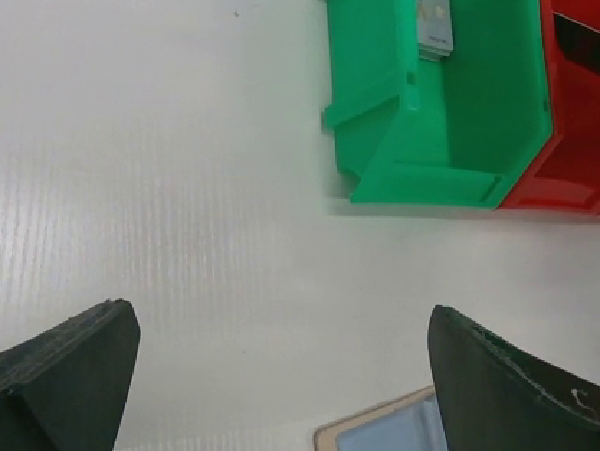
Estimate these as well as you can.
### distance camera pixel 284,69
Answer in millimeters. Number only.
344

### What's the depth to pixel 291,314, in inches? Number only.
12.8

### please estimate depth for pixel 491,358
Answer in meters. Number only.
0.101

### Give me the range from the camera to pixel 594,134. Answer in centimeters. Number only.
44.1

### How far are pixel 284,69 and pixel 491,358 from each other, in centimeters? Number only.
27.4

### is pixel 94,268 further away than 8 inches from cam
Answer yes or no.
yes

